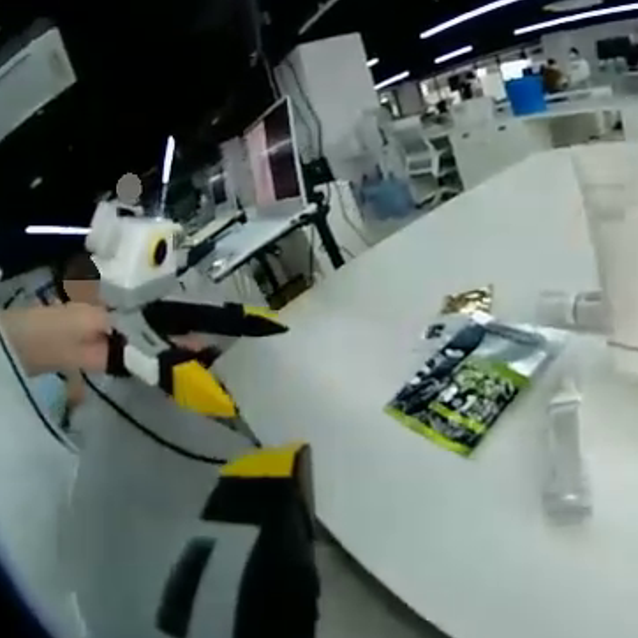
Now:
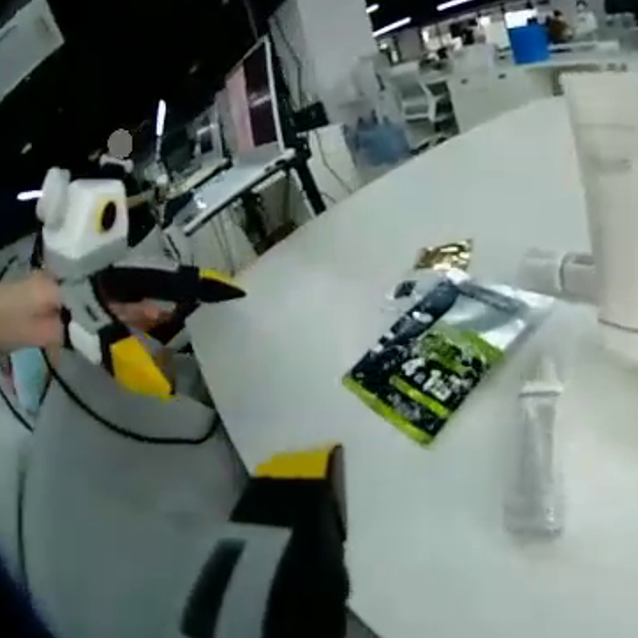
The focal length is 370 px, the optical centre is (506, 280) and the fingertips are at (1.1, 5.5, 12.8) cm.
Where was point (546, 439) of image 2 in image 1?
[571, 440]
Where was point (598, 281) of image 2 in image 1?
[605, 312]
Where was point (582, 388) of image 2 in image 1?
[598, 402]
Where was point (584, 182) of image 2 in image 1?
[592, 232]
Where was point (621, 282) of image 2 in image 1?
[623, 310]
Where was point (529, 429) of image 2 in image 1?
[556, 433]
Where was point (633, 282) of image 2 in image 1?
[633, 309]
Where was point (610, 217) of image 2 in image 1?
[612, 259]
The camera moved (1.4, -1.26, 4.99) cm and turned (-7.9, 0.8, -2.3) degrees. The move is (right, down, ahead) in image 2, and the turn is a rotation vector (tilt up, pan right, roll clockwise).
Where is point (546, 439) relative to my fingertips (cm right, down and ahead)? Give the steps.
Match in image 1: (571, 440)
Lens distortion: large, but it has little effect on this depth
Without the rotation = (571, 440) rotated by (7.9, -0.8, 2.3) degrees = (558, 384)
Disparity in y = 384 - 439 = -55 px
Pixels from centre = 384 - 280 = 104 px
Depth = (focal length · move down - pixels from centre · move ahead) / disparity = (370 · (-1.26) - 104 · 4.99) / (-55) = (-466.2 - 518.96) / (-55) = -985.16 / (-55) = 17.9 cm
Right of the camera ≈ 2.0 cm
Down from the camera ≈ 8.3 cm
Offset = (right, down, depth) - fingertips = (2.0, 8.3, 17.9) - (1.1, 5.5, 12.8) = (0.9, 2.8, 5.1) cm
Is that point where the fingertips would close? no
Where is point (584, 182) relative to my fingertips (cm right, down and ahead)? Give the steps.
Match in image 1: (592, 232)
Lens distortion: small
Without the rotation = (592, 232) rotated by (7.9, -0.8, 2.3) degrees = (592, 183)
Disparity in x = 592 - 584 = 8 px, too small to triangulate
Depth ≈ 19.4 cm
Right of the camera ≈ 4.2 cm
Down from the camera ≈ -5.3 cm
Offset = (right, down, depth) - fingertips = (4.2, -5.3, 19.4) - (1.1, 5.5, 12.8) = (3.1, -10.8, 6.6) cm
Is that point where the fingertips would close? no
